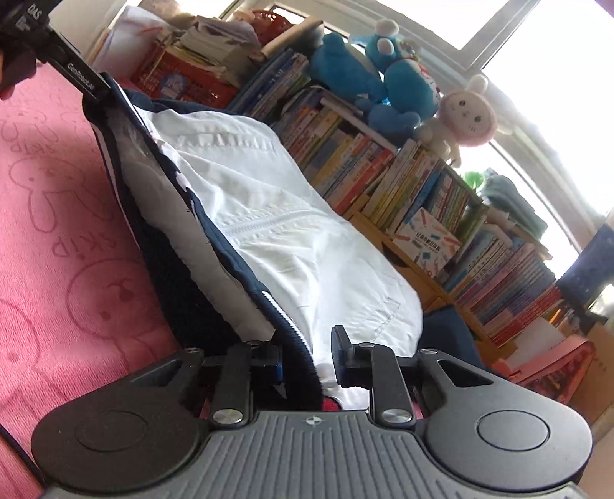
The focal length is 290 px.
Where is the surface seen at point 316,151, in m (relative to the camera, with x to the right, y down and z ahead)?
(0.005, -0.243, 0.587)

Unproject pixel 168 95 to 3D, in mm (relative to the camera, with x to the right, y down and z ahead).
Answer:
(-362, -420, 558)

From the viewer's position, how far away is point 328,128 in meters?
0.565

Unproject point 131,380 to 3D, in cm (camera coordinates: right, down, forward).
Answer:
(-5.2, 3.3, 6.5)

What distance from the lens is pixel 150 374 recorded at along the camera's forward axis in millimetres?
70

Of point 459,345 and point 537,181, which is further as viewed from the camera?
point 537,181

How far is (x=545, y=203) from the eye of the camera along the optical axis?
0.604 metres

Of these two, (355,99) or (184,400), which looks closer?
(184,400)

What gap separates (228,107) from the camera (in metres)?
0.544

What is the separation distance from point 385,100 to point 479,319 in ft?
1.752

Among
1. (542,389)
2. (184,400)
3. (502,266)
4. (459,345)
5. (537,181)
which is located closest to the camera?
(184,400)

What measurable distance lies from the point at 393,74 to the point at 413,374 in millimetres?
624

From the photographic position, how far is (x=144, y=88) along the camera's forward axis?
1.834ft

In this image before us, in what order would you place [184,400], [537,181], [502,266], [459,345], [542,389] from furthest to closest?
[537,181], [502,266], [542,389], [459,345], [184,400]

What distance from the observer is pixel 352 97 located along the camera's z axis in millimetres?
547

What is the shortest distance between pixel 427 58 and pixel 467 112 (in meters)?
0.209

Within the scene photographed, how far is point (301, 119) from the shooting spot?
564mm

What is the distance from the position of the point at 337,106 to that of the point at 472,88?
37.6 cm

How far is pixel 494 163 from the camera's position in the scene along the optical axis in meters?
0.625

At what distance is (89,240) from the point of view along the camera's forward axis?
14.6 cm

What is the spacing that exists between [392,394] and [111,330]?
0.134 meters

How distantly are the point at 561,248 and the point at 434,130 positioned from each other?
53.6cm

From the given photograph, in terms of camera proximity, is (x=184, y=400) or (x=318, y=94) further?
(x=318, y=94)
